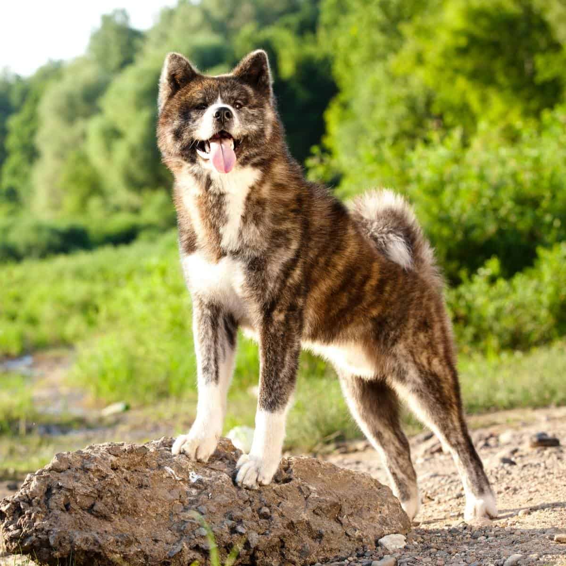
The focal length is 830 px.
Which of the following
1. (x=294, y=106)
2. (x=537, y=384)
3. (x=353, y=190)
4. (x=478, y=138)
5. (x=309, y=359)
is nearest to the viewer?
(x=537, y=384)

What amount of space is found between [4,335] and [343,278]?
455 inches

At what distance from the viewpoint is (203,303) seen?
12.9 ft

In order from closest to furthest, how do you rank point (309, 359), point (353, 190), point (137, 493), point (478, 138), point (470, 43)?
point (137, 493)
point (309, 359)
point (353, 190)
point (478, 138)
point (470, 43)

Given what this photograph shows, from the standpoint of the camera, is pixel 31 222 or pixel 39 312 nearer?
pixel 39 312

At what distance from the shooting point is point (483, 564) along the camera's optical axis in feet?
10.9

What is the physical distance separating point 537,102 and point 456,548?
68.9 ft

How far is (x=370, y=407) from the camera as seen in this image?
186 inches

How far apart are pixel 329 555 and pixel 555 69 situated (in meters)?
20.6

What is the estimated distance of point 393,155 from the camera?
12.4 meters

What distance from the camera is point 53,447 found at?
7.46 m

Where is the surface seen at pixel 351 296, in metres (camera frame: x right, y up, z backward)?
(0.35, -0.07, -4.26)

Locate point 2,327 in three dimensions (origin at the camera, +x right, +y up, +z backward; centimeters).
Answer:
(-530, -83, -1559)

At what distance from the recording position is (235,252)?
3.85m

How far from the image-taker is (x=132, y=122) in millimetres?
33656

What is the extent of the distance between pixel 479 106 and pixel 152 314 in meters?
14.8

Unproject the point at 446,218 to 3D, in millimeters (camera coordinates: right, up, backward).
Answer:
(2123, 836, -10727)

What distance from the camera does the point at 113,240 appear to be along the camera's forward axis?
30266 millimetres

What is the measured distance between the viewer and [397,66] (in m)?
25.7

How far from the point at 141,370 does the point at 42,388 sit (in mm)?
1757

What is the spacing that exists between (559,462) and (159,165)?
99.3 feet

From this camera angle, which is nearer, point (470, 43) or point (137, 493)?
point (137, 493)

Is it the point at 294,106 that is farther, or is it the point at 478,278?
the point at 294,106
